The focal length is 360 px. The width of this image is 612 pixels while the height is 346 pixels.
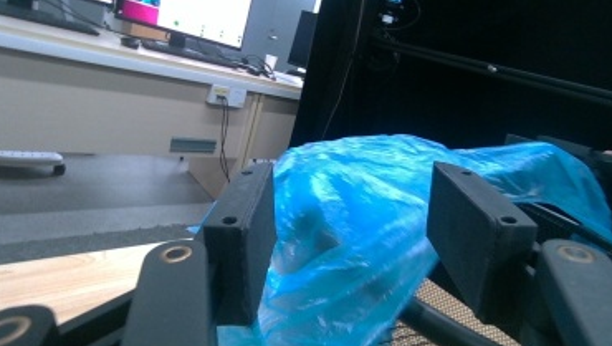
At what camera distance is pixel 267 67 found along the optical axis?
1982 mm

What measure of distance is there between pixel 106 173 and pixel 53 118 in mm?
692

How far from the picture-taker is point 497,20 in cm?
119.2

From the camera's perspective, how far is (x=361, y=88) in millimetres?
1577

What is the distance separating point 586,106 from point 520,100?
180 mm

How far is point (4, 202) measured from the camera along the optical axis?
1469 millimetres

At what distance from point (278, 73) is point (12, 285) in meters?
1.76

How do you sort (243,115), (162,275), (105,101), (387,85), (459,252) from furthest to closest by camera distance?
(243,115), (387,85), (105,101), (459,252), (162,275)

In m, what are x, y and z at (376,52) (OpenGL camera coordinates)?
(0.300, 0.514, -1.518)

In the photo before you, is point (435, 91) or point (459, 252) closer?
point (459, 252)

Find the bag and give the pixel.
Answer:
(363, 177)

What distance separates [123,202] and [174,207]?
0.746 ft

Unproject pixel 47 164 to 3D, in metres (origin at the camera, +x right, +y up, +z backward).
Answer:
(-1.220, 0.039, -1.720)

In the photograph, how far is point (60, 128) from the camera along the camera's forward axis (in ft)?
4.27

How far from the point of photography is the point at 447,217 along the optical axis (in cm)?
9.4

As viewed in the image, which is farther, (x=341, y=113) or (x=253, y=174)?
(x=341, y=113)

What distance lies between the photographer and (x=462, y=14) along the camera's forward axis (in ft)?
4.20

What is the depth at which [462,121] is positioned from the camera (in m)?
1.28
